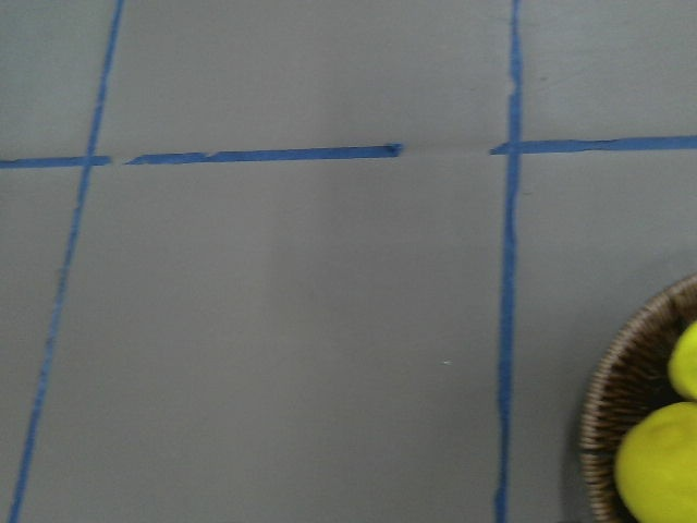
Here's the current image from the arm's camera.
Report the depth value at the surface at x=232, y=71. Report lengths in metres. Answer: 0.47 m.
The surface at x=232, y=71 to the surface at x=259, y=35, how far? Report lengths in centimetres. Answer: 4 cm.
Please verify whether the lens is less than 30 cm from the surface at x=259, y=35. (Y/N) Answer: N.
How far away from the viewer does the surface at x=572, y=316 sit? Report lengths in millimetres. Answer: 360 mm.
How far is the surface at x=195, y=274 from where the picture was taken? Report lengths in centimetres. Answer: 44 cm.
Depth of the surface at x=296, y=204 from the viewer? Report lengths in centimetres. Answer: 43 cm.
